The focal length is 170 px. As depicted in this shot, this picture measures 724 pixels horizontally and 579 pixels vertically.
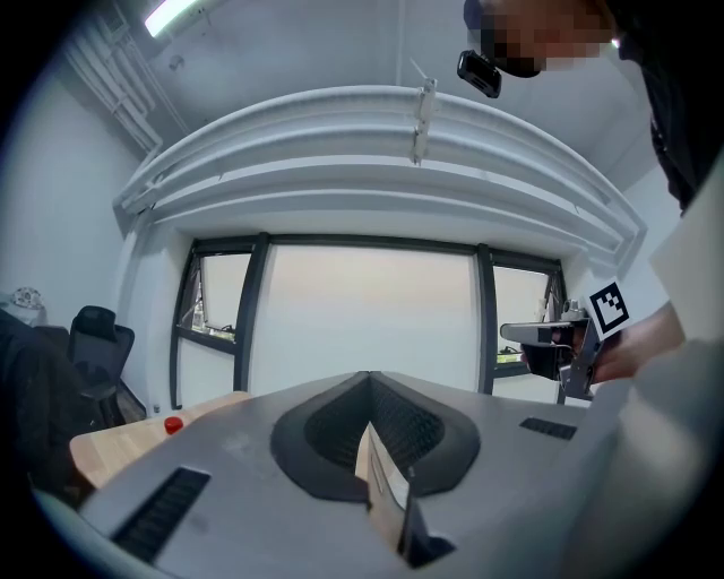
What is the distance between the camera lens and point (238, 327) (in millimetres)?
1015

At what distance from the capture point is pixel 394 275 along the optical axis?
3.734ft

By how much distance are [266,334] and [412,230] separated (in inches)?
47.54

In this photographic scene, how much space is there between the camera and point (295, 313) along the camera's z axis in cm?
110.3

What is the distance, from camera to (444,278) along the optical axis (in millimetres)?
1121

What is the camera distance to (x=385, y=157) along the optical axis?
76.1 centimetres

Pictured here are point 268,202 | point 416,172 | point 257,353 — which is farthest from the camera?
point 257,353

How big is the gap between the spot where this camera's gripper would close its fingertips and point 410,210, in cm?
93.4

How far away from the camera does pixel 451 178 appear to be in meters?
0.827

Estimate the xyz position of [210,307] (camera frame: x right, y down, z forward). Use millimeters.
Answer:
(-1308, 157, 1168)

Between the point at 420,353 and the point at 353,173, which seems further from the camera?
the point at 420,353

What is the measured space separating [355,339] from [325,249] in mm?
669

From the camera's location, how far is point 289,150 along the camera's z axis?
0.700m

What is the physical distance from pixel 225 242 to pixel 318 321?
3.544 feet

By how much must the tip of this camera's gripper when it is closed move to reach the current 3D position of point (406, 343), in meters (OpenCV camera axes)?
(0.257, 0.291, 0.921)

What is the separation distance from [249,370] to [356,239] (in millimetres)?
1201

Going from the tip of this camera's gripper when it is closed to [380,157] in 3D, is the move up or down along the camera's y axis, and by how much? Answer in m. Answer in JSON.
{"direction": "up", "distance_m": 0.746}

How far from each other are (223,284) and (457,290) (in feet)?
5.988

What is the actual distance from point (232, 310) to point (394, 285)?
4.098ft

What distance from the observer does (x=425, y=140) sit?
2.013ft

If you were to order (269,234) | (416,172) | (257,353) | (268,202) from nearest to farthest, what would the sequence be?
1. (416,172)
2. (268,202)
3. (257,353)
4. (269,234)

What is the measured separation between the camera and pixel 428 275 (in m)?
1.129

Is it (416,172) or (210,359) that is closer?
(416,172)

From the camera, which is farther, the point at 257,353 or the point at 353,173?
the point at 257,353

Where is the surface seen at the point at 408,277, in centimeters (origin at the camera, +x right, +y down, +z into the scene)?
(30.0, -7.4, 113.1)

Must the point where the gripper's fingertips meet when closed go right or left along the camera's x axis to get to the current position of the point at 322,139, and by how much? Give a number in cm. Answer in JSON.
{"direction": "left", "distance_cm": 20.7}

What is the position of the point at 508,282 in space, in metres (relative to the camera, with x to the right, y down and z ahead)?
(1.162, -0.052, 1.142)
